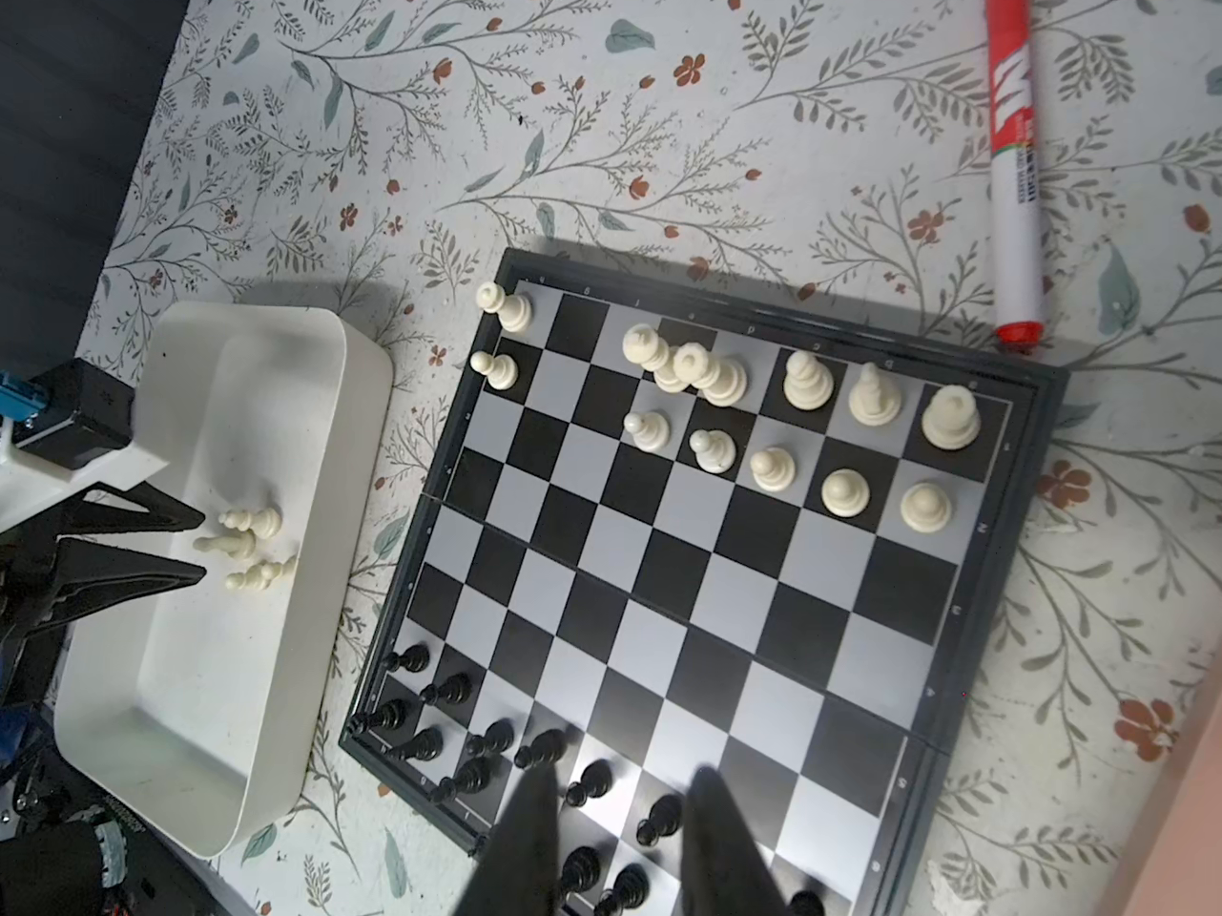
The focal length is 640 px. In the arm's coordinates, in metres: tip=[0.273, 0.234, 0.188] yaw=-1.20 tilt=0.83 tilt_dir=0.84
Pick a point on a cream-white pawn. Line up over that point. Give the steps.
Cream-white pawn: pixel (841, 492)
Going straight down, the gripper lands at: (806, 690)
Gap right in the image ≈ 0.020 m
Gap up in the image ≈ 0.064 m
Image right, in the arm's axes = (cos(yaw), sin(yaw)) = (cos(-1.20), sin(-1.20)) = (0.362, -0.932)
Image up, in the arm's axes = (-sin(yaw), cos(yaw)) = (0.932, 0.362)
Move = gap right * image right + gap up * image up = 0.020 * (0.362, -0.932) + 0.064 * (0.932, 0.362) = (0.067, 0.005) m
Goal = tip + move = (0.273, 0.234) + (0.067, 0.005) = (0.340, 0.239) m
Distance to move = sqrt(0.067^2 + 0.005^2) = 0.067 m
Lined up before the move (within 0.02 m)? 0.067 >= 0.02, so no
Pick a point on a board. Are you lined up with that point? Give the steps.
Board: pixel (664, 612)
Going straight down, the gripper lands at: (806, 690)
Gap right in the image ≈ -0.054 m
Gap up in the image ≈ 0.026 m
Image right, in the arm's axes = (cos(yaw), sin(yaw)) = (cos(-1.20), sin(-1.20)) = (0.362, -0.932)
Image up, in the arm's axes = (-sin(yaw), cos(yaw)) = (0.932, 0.362)
Move = gap right * image right + gap up * image up = -0.054 * (0.362, -0.932) + 0.026 * (0.932, 0.362) = (0.005, 0.060) m
Goal = tip + move = (0.273, 0.234) + (0.005, 0.060) = (0.278, 0.294) m
Distance to move = sqrt(0.005^2 + 0.060^2) = 0.060 m
Lined up (within 0.02 m)? 0.060 >= 0.02, so no
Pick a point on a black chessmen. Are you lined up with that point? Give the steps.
Black chessmen: pixel (657, 826)
Going straight down, the gripper lands at: (806, 690)
Gap right in the image ≈ -0.055 m
Gap up in the image ≈ -0.045 m
Image right, in the arm's axes = (cos(yaw), sin(yaw)) = (cos(-1.20), sin(-1.20)) = (0.362, -0.932)
Image up, in the arm's axes = (-sin(yaw), cos(yaw)) = (0.932, 0.362)
Move = gap right * image right + gap up * image up = -0.055 * (0.362, -0.932) + (-0.045) * (0.932, 0.362) = (-0.062, 0.035) m
Goal = tip + move = (0.273, 0.234) + (-0.062, 0.035) = (0.211, 0.269) m
Distance to move = sqrt((-0.062)^2 + 0.035^2) = 0.071 m
Lined up (within 0.02 m)? 0.071 >= 0.02, so no
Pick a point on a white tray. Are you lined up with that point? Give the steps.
White tray: pixel (193, 672)
Going straight down, the gripper lands at: (806, 690)
Gap right in the image ≈ -0.382 m
Gap up in the image ≈ -0.007 m (as if seen from straight overhead; perspective puts the point's pixel above the landing spot)
Image right, in the arm's axes = (cos(yaw), sin(yaw)) = (cos(-1.20), sin(-1.20)) = (0.362, -0.932)
Image up, in the arm's axes = (-sin(yaw), cos(yaw)) = (0.932, 0.362)
Move = gap right * image right + gap up * image up = -0.382 * (0.362, -0.932) + (-0.007) * (0.932, 0.362) = (-0.145, 0.353) m
Goal = tip + move = (0.273, 0.234) + (-0.145, 0.353) = (0.128, 0.587) m
Distance to move = sqrt((-0.145)^2 + 0.353^2) = 0.382 m
Lined up (within 0.02 m)? 0.382 >= 0.02, so no
